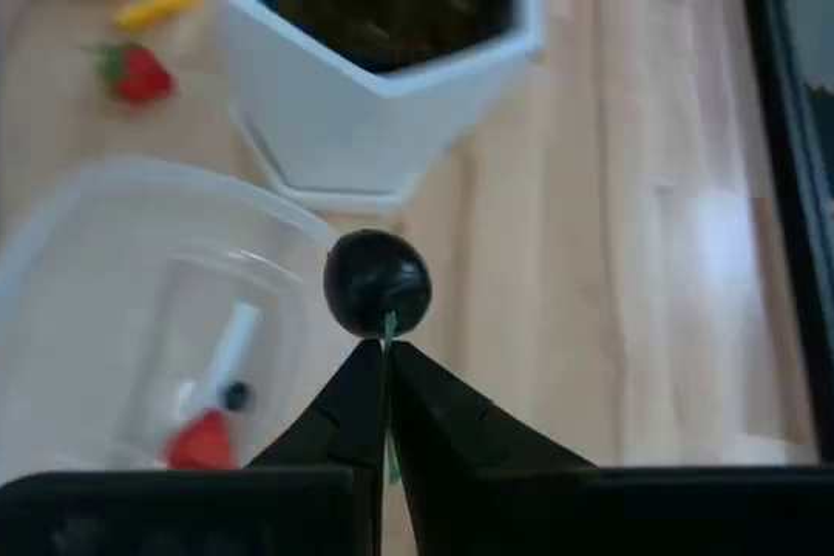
Prompt: Is the strawberry at x=138, y=79 down or up from the dark round berry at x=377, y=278, going by the image?
(a) down
(b) up
Response: (b) up

Prompt: Is the strawberry at x=138, y=79 too wide for fingers limited to a 30 mm opening?
(a) No
(b) Yes
Response: (b) Yes

Prompt: Tell me: right or left, which way does the strawberry at x=138, y=79 have to move to be centred across the width of the photo?
(a) left
(b) right
Response: (b) right

Prompt: To get the dark round berry over to the strawberry at x=138, y=79, would it have to go right or left in the image?
(a) right
(b) left
Response: (b) left

Prompt: If the strawberry at x=138, y=79 is the reference, is the dark round berry closer to the camera or farther away?
(a) closer
(b) farther
Response: (a) closer

